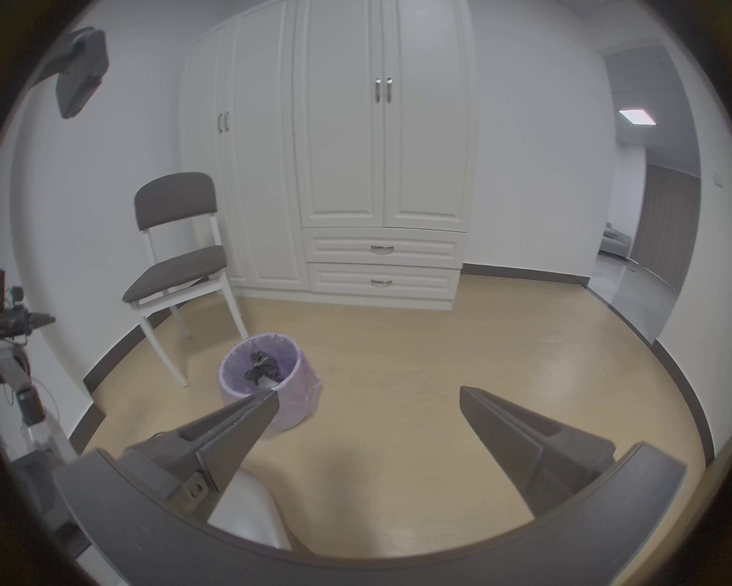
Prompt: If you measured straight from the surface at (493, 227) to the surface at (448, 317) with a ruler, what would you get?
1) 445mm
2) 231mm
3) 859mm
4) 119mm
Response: 3) 859mm

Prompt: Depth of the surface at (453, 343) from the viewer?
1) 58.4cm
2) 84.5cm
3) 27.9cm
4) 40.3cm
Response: 2) 84.5cm

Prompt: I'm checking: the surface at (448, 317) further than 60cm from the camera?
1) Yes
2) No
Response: 1) Yes

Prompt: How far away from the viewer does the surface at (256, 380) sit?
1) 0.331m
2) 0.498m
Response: 2) 0.498m

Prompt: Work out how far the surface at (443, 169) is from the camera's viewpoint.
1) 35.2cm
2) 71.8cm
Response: 2) 71.8cm

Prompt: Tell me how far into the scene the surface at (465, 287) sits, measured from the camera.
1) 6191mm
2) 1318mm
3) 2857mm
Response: 2) 1318mm

